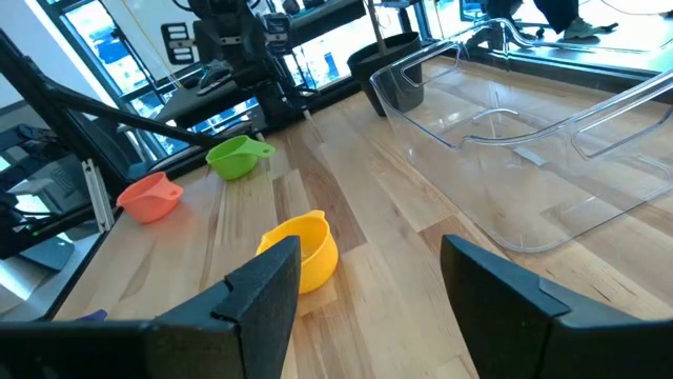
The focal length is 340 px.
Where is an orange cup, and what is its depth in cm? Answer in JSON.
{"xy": [148, 199], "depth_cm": 55.0}
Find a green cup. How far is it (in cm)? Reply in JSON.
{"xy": [232, 157], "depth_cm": 55.0}
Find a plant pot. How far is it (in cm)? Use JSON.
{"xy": [368, 62], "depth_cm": 49.8}
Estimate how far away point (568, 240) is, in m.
0.25
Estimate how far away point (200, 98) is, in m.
1.05
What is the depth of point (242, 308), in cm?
6.1
